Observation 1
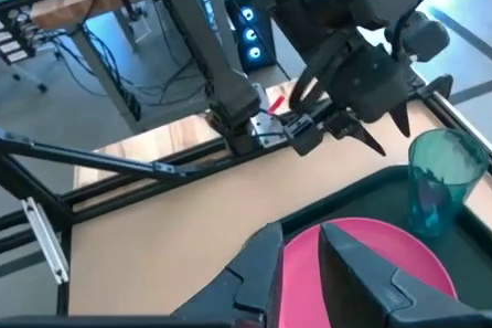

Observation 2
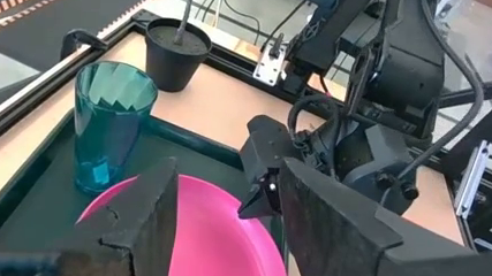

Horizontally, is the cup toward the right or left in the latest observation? Left.
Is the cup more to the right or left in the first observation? Right.
